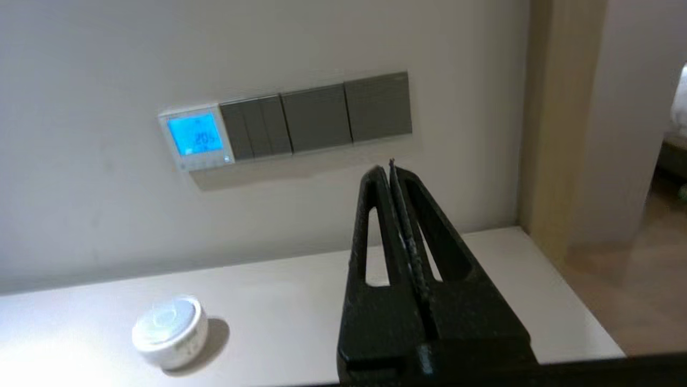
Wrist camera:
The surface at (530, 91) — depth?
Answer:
Its depth is about 46.3 centimeters.
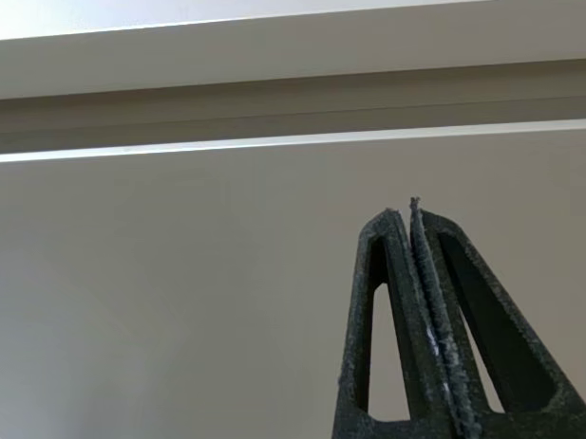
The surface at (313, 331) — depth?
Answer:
Its depth is about 37.3 centimeters.
